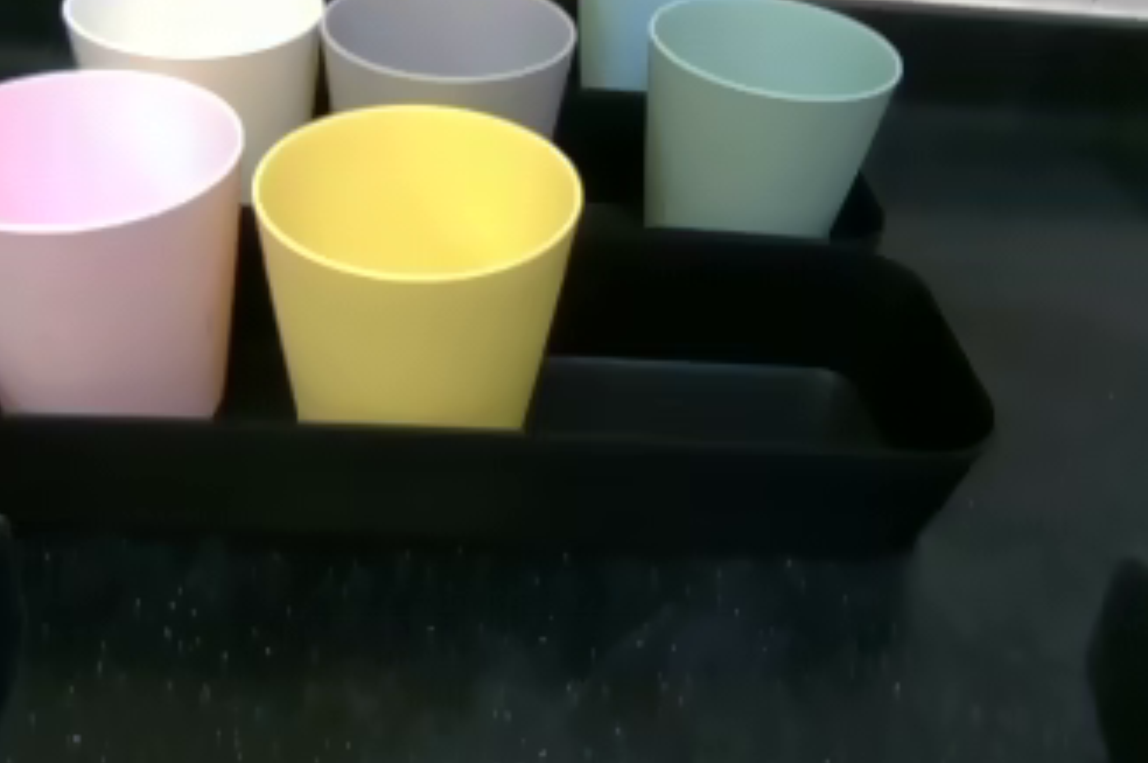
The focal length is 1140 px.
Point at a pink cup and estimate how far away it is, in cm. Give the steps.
Position in the image: (75, 169)
Edges: (64, 412), (74, 73)
Size in the image = √((74 − 64)² + (412 − 73)²) = 339 px
Real size ≈ 8.6 cm
Distance = focal length × real size / size in the image = 1140 × 8.6 / 339 = 28.9 cm
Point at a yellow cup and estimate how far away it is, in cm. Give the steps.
Position in the image: (418, 194)
Edges: (416, 106), (416, 421)
Size in the image = 421 − 106 = 315 px
Real size ≈ 8.4 cm
Distance = focal length × real size / size in the image = 1140 × 8.4 / 315 = 30.4 cm
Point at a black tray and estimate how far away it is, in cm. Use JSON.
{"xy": [757, 414], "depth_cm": 34.7}
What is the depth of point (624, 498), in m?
0.286
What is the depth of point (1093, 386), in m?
0.389
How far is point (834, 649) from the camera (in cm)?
28.2
